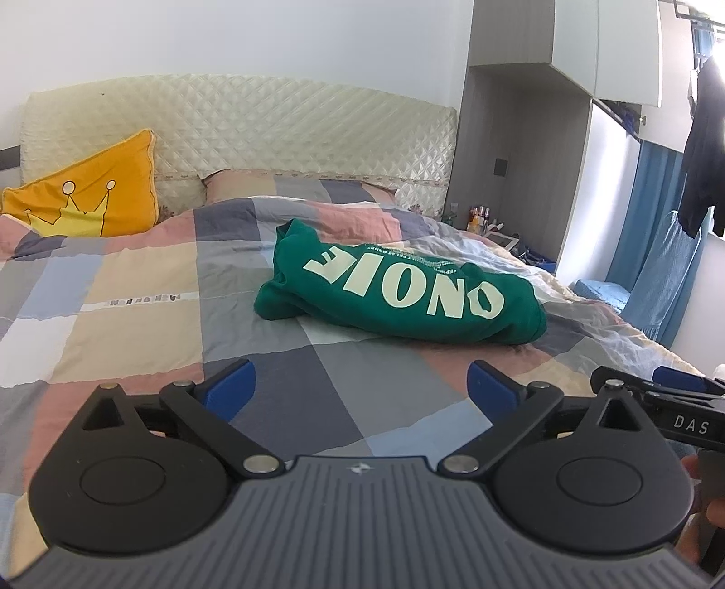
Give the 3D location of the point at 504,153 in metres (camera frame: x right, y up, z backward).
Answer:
(0.747, 0.695, -1.585)

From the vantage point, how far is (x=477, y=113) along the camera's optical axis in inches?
56.38

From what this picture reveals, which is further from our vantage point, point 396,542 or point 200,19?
point 200,19

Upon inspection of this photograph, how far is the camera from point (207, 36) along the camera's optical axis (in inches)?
36.21

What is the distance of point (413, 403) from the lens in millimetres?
427

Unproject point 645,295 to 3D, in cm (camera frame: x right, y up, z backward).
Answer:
(113.5, -3.8, -101.3)

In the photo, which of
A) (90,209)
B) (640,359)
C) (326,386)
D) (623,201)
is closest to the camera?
(326,386)

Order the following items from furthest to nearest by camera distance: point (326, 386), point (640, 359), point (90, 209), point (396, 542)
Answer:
point (90, 209)
point (640, 359)
point (326, 386)
point (396, 542)

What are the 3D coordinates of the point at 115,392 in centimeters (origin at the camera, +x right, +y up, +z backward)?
(-7.4, -3.2, -8.0)

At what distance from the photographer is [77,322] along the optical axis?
16.99 inches

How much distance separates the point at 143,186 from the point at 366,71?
3.178 feet

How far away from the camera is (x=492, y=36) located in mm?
1125

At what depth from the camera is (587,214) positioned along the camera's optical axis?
1369mm

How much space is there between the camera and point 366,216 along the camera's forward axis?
101.8cm

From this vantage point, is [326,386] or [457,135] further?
[457,135]

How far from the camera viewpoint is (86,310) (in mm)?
469

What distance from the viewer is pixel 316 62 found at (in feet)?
3.69

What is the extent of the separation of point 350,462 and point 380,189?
1.34 metres

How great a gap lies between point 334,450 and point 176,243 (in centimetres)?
67.0

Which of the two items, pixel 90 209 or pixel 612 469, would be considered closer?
pixel 612 469

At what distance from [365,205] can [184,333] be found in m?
0.74

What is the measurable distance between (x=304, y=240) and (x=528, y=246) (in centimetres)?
135.2

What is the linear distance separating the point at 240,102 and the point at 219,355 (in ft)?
3.25
